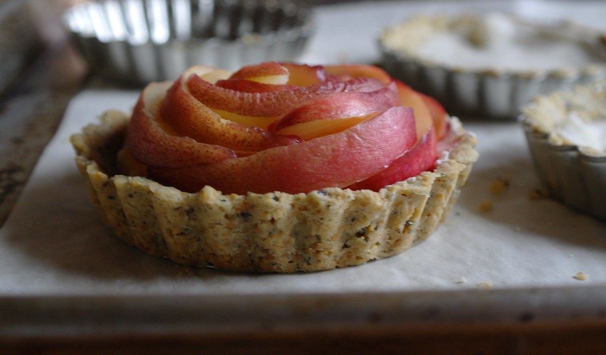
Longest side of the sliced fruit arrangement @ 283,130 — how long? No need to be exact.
Around 0.08 metres, longest side.

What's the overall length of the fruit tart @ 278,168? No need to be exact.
0.10 metres or so.

